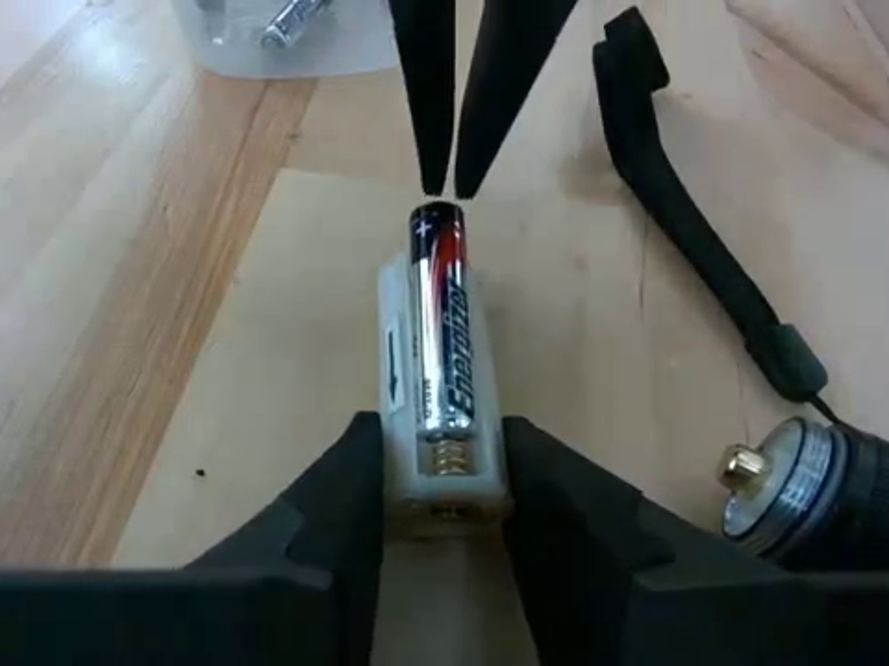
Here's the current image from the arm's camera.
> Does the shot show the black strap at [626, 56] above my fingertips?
yes
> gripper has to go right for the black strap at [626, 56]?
yes
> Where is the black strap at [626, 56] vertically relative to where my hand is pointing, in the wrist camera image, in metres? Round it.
up 0.07 m
